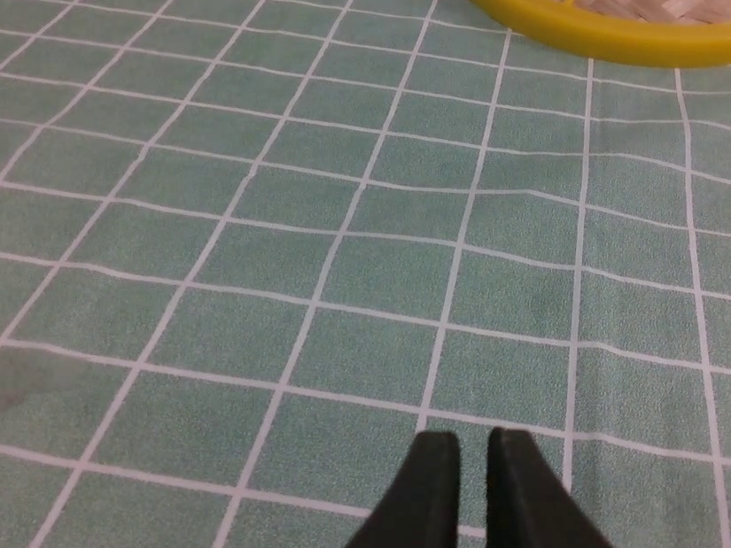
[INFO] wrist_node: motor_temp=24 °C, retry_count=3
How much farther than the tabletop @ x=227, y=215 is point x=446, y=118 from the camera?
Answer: 46 mm
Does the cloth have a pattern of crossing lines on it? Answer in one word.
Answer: Yes
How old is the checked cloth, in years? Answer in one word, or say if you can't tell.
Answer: Unknown
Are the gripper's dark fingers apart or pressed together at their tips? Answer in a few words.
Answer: Apart, with a gap between
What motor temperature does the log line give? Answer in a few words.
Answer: 24 °C
